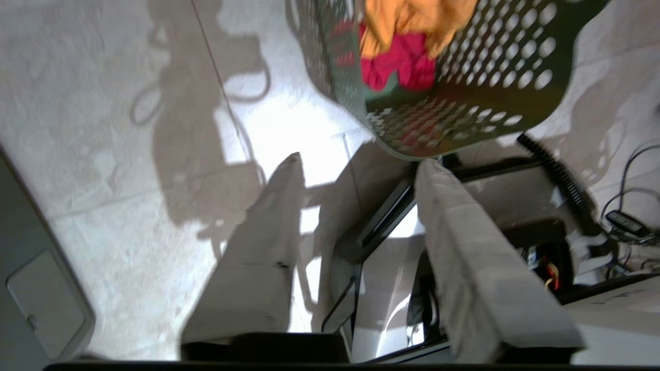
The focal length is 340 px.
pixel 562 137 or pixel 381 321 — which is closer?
pixel 381 321

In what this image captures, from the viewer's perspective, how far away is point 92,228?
657 millimetres

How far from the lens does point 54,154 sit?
62.4 cm

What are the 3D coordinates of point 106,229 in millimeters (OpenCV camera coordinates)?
(-455, 87, 662)

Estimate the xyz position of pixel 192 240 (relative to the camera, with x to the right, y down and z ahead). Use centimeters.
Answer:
(-29.4, 11.3, 69.7)

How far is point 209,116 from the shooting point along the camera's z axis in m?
0.672

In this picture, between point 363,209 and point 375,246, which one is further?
point 363,209

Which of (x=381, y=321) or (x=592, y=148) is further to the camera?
(x=592, y=148)

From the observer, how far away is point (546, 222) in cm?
54.4

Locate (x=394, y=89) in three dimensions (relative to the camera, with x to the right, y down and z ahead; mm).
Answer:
(124, -193, 661)

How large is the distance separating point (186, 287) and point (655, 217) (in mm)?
1222

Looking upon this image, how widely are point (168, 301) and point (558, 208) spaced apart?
77.4 cm

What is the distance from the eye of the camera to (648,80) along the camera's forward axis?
838 mm

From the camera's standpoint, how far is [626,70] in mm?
822

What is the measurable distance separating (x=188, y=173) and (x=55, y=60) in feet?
1.013

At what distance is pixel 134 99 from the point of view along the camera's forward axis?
0.641m

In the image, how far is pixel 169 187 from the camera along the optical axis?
2.211 ft

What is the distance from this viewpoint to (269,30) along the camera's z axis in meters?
0.670

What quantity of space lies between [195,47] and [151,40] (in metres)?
0.080

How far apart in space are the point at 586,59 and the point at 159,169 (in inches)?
39.71

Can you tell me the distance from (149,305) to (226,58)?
0.543m
